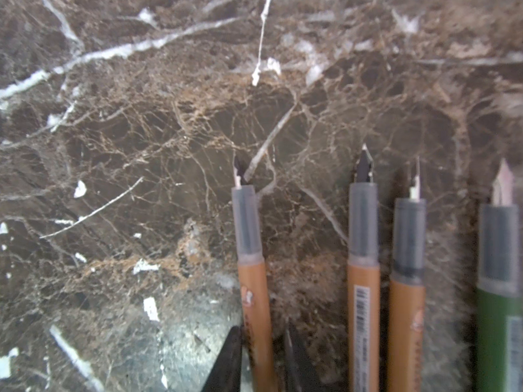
[INFO] L/R offset from the fingertips to the green pen seen at (499, 306): 8.8 centimetres to the right
[INFO] viewer distance to the green pen seen at (499, 306): 8.0 centimetres
[INFO] the green pen seen at (499, 306) vert. offset from the gripper's centerline, wrist cam: 1.8 centimetres up
